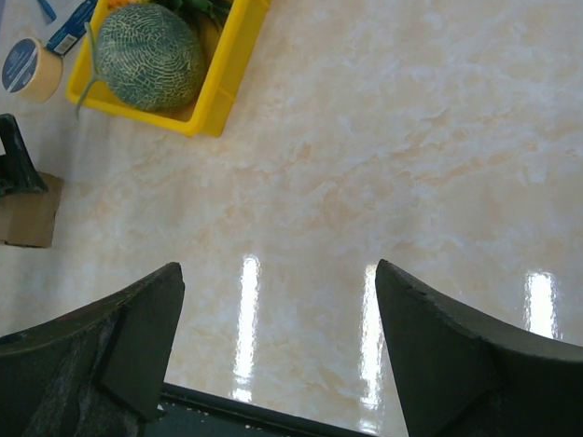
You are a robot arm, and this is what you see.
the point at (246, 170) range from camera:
17.1 inches
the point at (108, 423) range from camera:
3.3 inches
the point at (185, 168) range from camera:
18.5 inches
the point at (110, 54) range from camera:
15.0 inches
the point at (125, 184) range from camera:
20.0 inches
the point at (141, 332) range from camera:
4.0 inches
